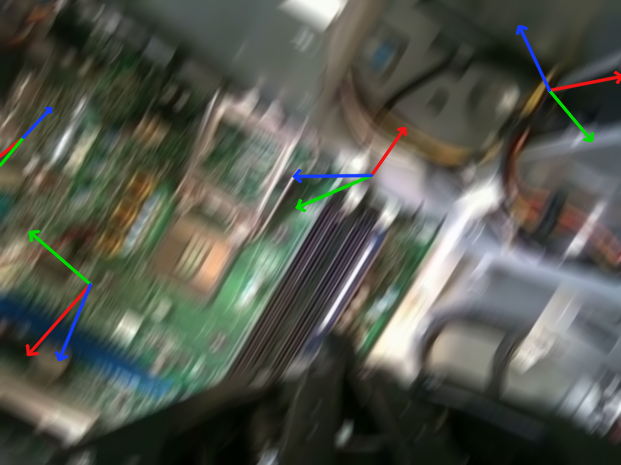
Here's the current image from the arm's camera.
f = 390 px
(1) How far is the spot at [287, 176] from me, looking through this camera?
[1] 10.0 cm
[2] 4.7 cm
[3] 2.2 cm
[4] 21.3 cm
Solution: [4]
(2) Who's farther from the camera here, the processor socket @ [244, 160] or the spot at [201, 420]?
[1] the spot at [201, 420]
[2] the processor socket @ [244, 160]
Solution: [2]
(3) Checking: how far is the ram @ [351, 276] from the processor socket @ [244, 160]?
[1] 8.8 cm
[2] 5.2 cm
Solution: [1]
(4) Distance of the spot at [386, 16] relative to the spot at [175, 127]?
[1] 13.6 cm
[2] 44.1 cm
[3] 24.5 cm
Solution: [1]
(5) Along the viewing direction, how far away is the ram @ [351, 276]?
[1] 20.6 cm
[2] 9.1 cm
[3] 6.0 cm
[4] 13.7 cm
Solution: [1]
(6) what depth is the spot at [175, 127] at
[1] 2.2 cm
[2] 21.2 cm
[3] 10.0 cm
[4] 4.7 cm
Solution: [2]
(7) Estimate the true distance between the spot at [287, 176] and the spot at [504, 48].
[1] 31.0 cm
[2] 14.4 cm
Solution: [2]
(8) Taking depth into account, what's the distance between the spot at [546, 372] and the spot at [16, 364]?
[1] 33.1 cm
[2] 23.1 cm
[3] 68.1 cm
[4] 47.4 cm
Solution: [1]
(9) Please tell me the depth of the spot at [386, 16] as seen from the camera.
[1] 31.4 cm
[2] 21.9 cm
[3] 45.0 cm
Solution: [2]
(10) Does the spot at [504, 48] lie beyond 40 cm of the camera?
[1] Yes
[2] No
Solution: [2]
